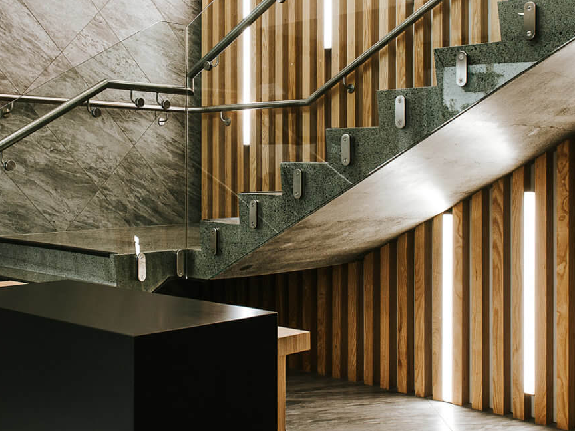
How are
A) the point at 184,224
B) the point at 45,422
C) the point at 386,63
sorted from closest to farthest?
the point at 45,422 → the point at 386,63 → the point at 184,224

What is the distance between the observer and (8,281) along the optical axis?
4081 millimetres

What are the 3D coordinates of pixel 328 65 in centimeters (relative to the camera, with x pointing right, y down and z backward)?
(21, -80, -439)

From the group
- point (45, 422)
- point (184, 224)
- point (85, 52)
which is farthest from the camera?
point (85, 52)

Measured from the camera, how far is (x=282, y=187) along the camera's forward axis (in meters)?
4.52

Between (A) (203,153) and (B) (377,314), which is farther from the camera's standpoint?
(B) (377,314)

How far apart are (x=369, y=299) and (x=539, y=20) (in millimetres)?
2846

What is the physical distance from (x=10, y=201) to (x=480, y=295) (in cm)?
295

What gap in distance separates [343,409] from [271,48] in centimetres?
231

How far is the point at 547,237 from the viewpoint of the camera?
5.06 metres

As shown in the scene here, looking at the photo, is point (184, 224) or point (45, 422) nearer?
point (45, 422)

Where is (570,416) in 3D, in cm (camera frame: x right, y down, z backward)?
(162, 115, -505)

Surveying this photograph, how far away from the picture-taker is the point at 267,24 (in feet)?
14.6

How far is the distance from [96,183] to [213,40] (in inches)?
49.3

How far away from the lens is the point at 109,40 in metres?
6.23

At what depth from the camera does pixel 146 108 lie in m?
5.26

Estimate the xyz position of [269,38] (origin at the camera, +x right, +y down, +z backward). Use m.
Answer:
(-0.10, -0.96, -4.47)

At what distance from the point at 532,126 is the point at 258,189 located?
4.85ft

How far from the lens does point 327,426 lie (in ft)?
16.2

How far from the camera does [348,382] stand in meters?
6.06

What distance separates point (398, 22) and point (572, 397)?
2458mm

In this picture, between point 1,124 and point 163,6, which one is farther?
point 163,6

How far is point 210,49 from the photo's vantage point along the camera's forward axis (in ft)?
15.7
